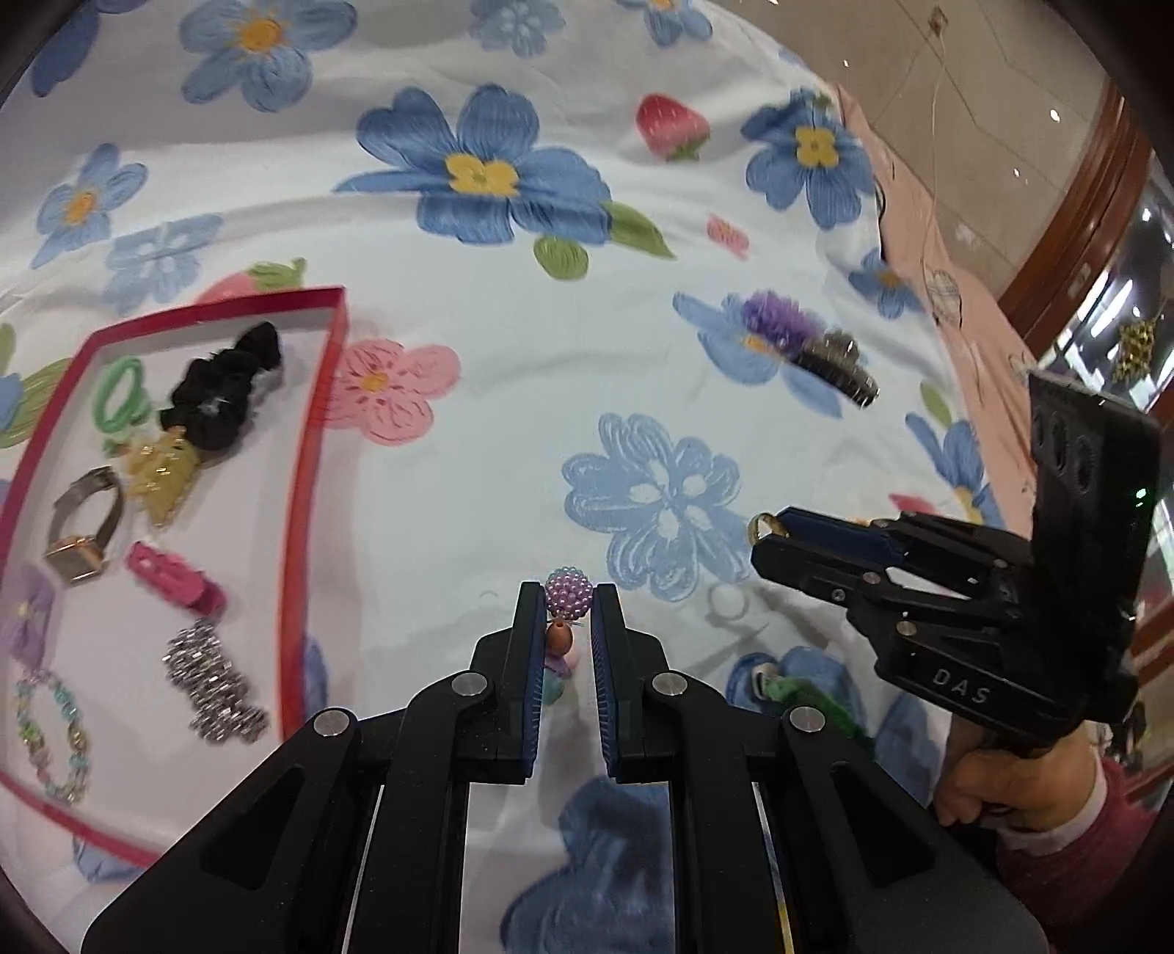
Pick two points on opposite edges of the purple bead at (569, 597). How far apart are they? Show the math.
Real size: about 1.6 cm
Opposite edges: (569, 566), (569, 620)
Apparent size = 620 - 566 = 54 px
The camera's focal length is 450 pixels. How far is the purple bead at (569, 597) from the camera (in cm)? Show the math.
Distance = focal length * real size / apparent size = 450 * 1.6 / 54 = 13.3 cm
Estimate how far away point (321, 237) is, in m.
0.269
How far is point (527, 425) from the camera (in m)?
0.230
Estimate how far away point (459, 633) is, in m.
0.163
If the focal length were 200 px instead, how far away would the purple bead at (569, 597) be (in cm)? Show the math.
Distance = focal length * real size / apparent size = 200 * 1.6 / 54 = 5.9 cm
